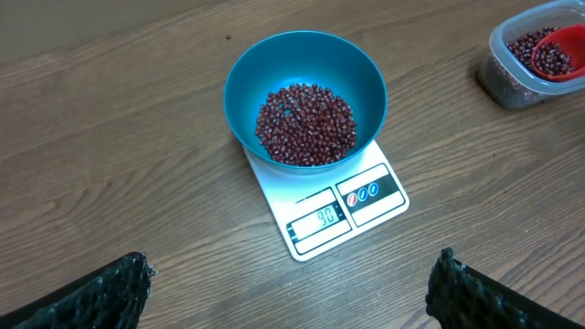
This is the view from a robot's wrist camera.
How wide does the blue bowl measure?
16.4 cm.
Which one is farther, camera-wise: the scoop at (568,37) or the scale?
The scoop.
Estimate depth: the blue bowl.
35.6 cm.
